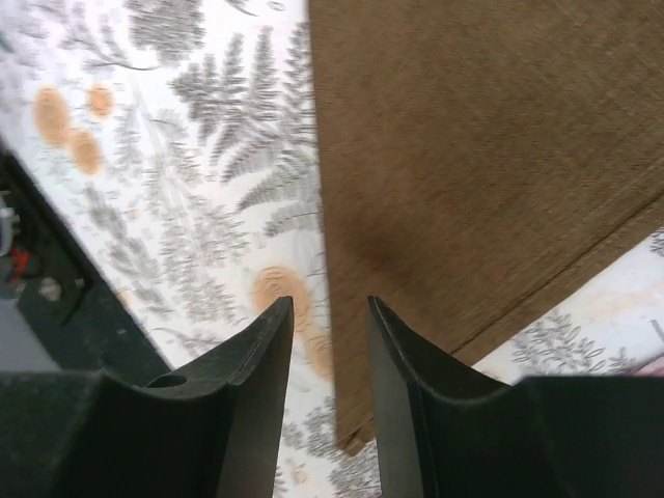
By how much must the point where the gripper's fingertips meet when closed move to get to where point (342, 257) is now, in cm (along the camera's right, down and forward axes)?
(0.7, -1.7, 5.1)

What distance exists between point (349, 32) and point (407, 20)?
2.6 centimetres

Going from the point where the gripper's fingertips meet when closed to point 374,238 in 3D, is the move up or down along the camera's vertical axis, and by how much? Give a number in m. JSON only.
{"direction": "up", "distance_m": 0.026}

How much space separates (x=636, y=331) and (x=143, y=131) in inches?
10.67

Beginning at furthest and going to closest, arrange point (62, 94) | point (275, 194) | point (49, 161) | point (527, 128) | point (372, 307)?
point (49, 161)
point (62, 94)
point (275, 194)
point (527, 128)
point (372, 307)

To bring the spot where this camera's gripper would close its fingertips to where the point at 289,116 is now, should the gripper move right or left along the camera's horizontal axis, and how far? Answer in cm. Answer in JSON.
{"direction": "left", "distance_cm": 2.0}

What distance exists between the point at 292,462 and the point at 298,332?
0.091 m

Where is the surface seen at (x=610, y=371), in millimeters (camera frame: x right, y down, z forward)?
(112, 48, 163)

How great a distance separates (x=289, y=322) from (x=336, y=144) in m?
0.094

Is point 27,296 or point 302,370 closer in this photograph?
point 302,370

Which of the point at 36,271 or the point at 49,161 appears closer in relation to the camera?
the point at 49,161

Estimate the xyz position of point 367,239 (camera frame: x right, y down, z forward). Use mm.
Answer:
(17, -7, 193)

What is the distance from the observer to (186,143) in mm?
234

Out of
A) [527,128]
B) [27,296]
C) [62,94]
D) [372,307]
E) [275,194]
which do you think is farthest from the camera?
[27,296]

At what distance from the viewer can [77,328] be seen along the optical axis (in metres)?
0.333

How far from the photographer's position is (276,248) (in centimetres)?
22.3

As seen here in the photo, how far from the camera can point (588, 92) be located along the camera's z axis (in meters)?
0.144

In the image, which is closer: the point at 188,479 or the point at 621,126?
the point at 188,479

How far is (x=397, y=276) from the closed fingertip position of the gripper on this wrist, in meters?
0.053

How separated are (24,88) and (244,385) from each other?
0.332m

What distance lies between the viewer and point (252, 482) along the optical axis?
3.04 inches

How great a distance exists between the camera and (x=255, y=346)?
0.314 feet

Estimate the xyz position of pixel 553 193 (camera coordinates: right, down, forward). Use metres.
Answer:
(0.085, -0.023, 0.156)

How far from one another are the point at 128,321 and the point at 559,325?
28.1 cm

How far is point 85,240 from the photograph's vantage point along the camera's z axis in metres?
0.298

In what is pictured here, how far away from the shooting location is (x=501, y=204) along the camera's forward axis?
0.165 meters

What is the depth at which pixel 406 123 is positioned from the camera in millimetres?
174
